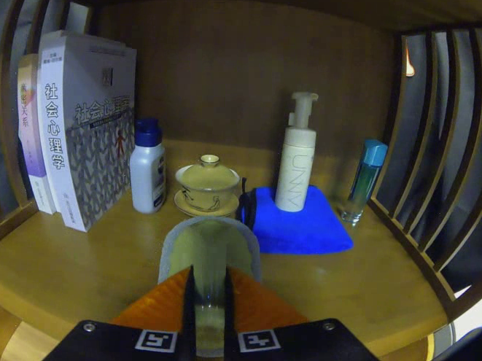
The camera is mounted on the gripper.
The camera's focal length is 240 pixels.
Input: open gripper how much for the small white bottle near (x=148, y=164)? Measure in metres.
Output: 0.046 metres.
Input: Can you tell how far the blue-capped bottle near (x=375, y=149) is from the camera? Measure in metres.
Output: 0.272 metres.
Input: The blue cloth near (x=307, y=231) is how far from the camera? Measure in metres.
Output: 0.270 metres.
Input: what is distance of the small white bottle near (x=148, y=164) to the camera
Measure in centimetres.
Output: 28.6 centimetres.
